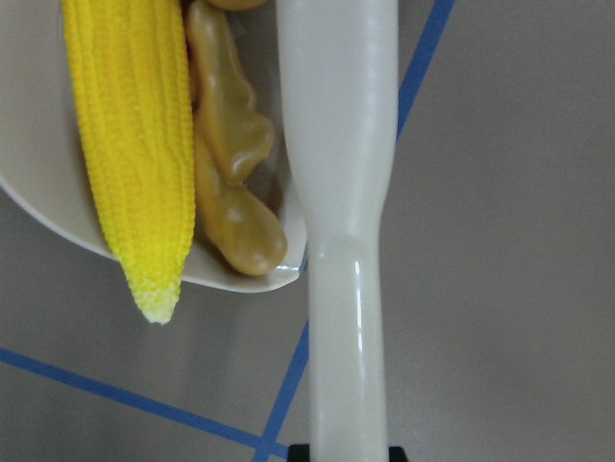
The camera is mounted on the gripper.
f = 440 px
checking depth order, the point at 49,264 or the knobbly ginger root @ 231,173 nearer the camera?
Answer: knobbly ginger root @ 231,173
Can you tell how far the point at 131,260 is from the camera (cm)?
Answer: 20.7
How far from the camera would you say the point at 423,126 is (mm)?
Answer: 250
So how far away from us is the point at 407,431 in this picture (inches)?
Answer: 11.7
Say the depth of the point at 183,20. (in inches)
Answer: 8.1
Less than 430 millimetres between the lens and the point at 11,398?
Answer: Yep
